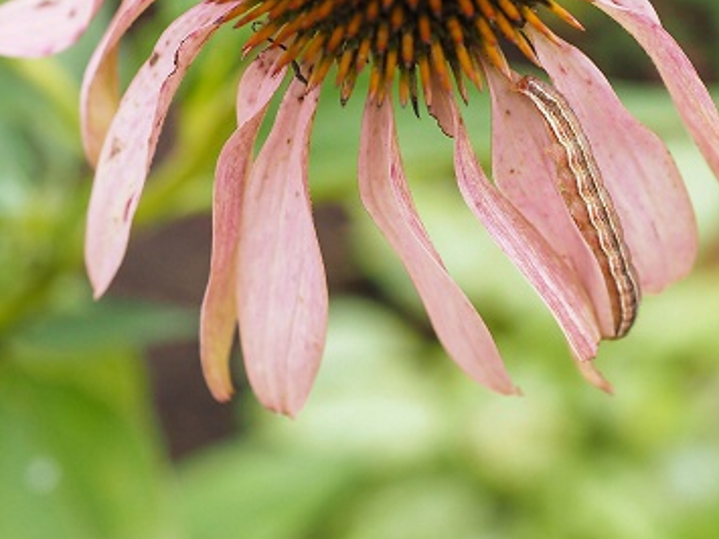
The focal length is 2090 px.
Operator: The drooping pink petal at (233, 221) is how far from the camera?
Robot: Maybe 0.17m.
Operator: How far is the spot at pixel (521, 7) from the drooping pink petal at (233, 221)?
Robot: Approximately 0.03m.
Operator: The spot at pixel (521, 7) is how far from the camera?
Robot: Depth: 0.19m.
Operator: Estimate how far from the lens the spot at pixel (582, 274) is.
Robot: Its depth is about 0.17m.
Operator: Compute the norm of the vector from the spot at pixel (596, 309) to the spot at pixel (551, 110).
Robot: Approximately 0.02m.
Operator: Let me know the depth of the spot at pixel (596, 309).
Robot: It's about 0.17m away.
Operator: How far into the scene is the spot at pixel (551, 110), counting from the camera?
Robot: Around 0.18m.
